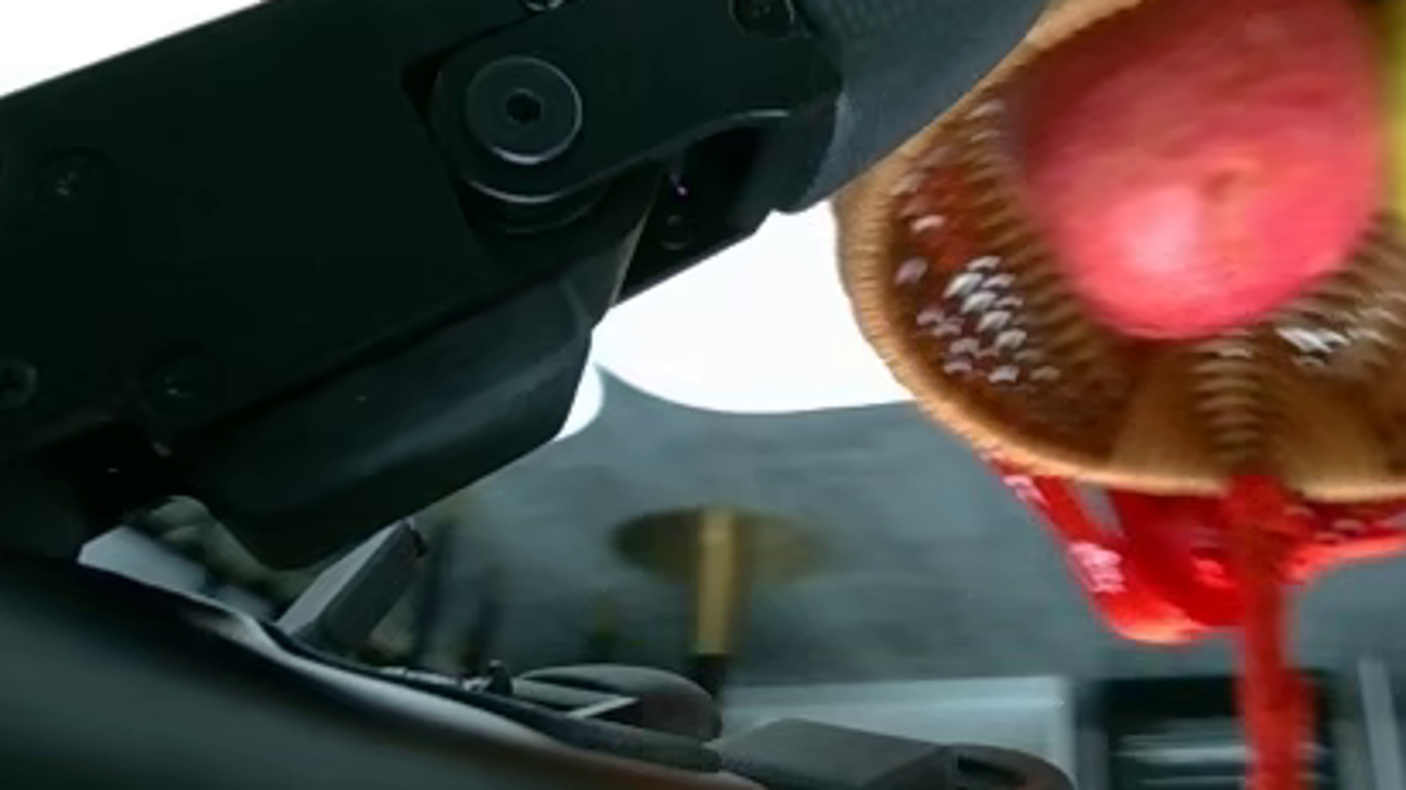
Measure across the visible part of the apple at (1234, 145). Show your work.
True size ≈ 5.8 cm
Endpoints: (1043, 232), (1377, 81)
Apparent size = √((1377 − 1043)² + (232 − 81)²) = 367 px
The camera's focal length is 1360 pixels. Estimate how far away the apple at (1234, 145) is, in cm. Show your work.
Distance = focal length × true size ÷ apparent size = 1360 × 5.8 ÷ 367 = 21.5 cm
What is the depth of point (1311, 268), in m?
0.231
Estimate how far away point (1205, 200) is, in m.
0.216
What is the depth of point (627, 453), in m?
2.023
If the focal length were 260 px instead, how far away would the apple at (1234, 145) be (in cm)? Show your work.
Distance = focal length × true size ÷ apparent size = 260 × 5.8 ÷ 367 = 4.1 cm
